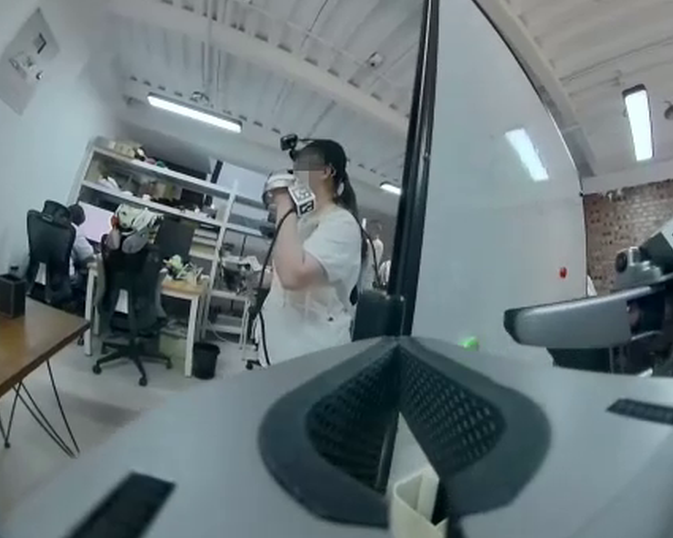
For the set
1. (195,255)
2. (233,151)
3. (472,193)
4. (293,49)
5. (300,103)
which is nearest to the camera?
(472,193)

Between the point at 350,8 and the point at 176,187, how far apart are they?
330.7 cm

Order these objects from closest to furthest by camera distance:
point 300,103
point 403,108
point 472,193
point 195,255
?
point 472,193 → point 403,108 → point 300,103 → point 195,255

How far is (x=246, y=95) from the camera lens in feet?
8.653

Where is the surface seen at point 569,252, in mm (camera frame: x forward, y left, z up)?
(530, -715, 15)

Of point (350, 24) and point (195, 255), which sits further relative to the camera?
point (195, 255)

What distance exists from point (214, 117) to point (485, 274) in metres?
3.306

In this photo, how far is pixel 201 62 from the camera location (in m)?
2.067

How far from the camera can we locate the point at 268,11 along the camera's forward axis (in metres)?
1.336

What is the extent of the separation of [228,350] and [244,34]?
3.392 m

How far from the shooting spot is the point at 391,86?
78.10 inches

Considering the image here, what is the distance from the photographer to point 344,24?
1.357 metres

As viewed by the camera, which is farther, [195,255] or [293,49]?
[195,255]

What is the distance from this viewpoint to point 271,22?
4.792 feet

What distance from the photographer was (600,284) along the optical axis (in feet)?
6.693

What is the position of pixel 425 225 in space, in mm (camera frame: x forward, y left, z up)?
(193, -76, 36)

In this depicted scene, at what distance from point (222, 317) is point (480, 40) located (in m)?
4.134

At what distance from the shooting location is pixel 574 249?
58.4 cm

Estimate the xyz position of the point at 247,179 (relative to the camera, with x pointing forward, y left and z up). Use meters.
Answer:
(4.419, 1.765, 1.643)

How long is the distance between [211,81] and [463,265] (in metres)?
3.611

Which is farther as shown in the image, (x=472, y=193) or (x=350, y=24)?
(x=350, y=24)

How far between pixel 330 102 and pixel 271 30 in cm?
110.5

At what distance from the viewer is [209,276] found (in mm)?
3200
